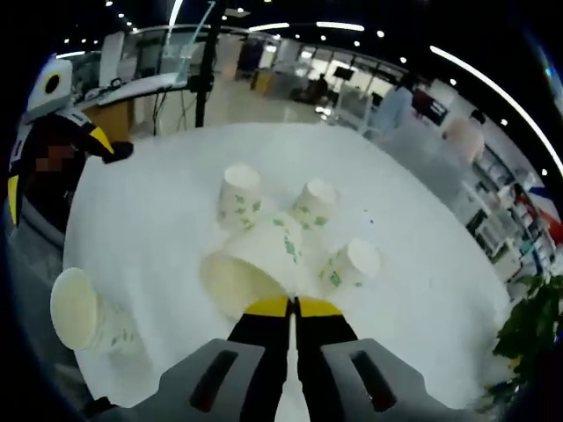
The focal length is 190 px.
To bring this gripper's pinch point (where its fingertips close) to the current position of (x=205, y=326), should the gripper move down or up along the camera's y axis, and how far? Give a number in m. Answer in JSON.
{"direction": "down", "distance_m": 0.069}

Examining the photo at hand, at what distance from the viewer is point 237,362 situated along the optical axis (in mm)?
48

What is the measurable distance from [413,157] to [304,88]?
4564 millimetres

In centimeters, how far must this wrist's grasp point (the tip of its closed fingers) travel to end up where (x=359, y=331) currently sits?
15.2

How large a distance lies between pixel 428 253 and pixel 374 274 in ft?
1.036

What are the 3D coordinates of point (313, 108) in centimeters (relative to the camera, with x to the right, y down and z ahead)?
(61.8, -294.0, 458.2)

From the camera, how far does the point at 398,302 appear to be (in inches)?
9.89

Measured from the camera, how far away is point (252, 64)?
3.868 meters

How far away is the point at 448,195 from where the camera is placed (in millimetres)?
669

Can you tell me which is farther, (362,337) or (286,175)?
(286,175)

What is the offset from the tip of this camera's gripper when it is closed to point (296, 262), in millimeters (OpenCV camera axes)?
(-8, -20, 7)

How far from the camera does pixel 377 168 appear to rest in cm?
63.6

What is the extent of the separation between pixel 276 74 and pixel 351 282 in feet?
16.456

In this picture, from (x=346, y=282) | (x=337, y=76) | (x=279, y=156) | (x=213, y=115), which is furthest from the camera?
(x=337, y=76)

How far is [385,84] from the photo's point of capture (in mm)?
3656

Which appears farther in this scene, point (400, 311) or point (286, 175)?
point (286, 175)

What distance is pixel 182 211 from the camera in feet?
0.858

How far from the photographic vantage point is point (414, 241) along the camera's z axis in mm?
386

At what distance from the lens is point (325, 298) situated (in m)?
0.229

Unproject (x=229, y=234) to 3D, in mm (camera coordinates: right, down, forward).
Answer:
(-90, 29, 261)

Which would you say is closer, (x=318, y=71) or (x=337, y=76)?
(x=337, y=76)

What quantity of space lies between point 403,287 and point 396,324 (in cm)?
7.9

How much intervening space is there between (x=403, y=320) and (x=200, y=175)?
0.451 metres

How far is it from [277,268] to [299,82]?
5212 mm

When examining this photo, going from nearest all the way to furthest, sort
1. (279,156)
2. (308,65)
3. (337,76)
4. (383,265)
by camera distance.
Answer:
1. (383,265)
2. (279,156)
3. (337,76)
4. (308,65)

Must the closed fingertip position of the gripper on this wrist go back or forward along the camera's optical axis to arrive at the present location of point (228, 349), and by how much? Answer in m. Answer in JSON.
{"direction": "back", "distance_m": 0.072}

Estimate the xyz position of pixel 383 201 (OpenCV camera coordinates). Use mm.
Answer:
(249, -34, 465)
